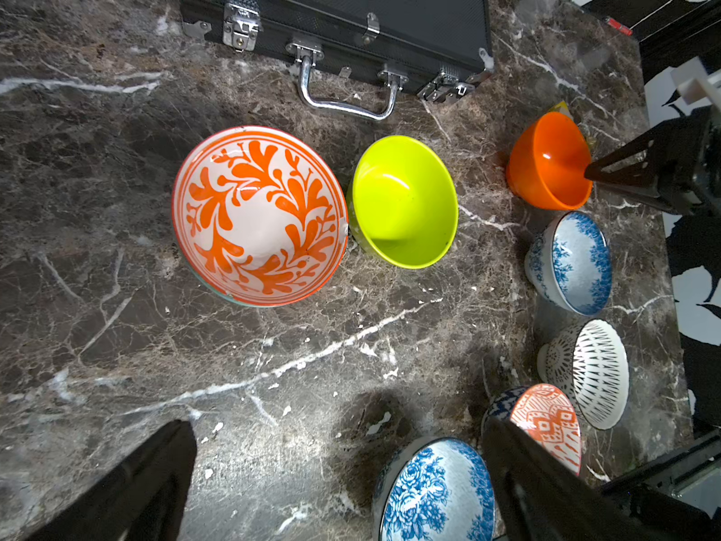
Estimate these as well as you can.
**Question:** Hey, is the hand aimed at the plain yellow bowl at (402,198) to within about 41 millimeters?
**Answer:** no

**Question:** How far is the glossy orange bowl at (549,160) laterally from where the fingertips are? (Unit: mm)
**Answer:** right 276 millimeters

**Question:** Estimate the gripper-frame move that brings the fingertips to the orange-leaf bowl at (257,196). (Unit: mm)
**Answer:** left 64 millimeters, then up 23 millimeters, then forward 173 millimeters

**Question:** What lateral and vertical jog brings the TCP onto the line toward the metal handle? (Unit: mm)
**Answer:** left 27 millimeters, then up 122 millimeters

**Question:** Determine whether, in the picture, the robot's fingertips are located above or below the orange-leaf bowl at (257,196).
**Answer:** below

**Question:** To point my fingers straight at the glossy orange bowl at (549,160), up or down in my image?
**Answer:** up

